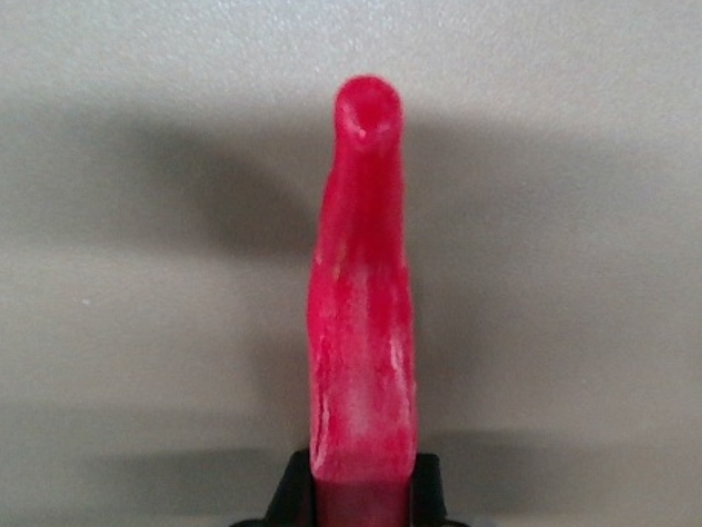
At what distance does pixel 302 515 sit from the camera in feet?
0.446

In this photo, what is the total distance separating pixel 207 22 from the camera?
122 mm

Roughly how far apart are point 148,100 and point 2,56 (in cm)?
2.8

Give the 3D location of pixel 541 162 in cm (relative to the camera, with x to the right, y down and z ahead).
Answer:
(4.4, -2.3, 13.4)

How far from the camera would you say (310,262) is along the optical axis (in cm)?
14.1

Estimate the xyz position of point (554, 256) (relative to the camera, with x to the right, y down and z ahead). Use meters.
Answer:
(0.050, -0.002, 0.142)

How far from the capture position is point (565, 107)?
13.1cm

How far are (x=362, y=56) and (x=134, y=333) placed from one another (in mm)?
81

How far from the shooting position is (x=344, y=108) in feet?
0.390

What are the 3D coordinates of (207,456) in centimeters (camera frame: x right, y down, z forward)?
(-3.6, 4.9, 15.5)

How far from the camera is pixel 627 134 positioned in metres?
0.133

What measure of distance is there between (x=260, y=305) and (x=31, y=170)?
5.6 cm

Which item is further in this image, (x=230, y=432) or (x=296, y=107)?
(x=230, y=432)

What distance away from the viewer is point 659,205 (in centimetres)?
13.9

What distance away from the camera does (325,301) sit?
0.424 feet

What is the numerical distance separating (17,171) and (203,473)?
0.084 m

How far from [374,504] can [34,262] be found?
94 mm

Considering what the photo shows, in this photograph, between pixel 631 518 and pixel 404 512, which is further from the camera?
pixel 631 518

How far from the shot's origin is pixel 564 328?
0.484ft

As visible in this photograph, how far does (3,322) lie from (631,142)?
0.489ft

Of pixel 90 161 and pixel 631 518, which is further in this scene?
pixel 631 518
